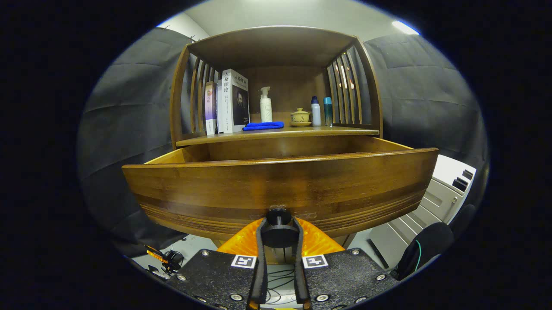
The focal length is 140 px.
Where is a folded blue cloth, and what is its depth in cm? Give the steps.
Location: (263, 125)
Edge pixels: (244, 127), (283, 125)
Size in the image = √((283 - 244)² + (127 - 125)²) = 39 px
Real size ≈ 14.2 cm
Depth = focal length · real size / size in the image = 140 · 14.2 / 39 = 51.0 cm
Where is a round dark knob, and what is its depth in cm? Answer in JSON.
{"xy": [279, 232], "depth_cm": 10.8}
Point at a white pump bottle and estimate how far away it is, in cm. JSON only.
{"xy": [266, 105], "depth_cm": 50.2}
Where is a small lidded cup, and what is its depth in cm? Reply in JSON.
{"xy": [300, 117], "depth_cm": 49.9}
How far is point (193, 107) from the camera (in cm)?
35.9
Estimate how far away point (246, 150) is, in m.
0.431
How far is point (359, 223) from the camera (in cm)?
15.5
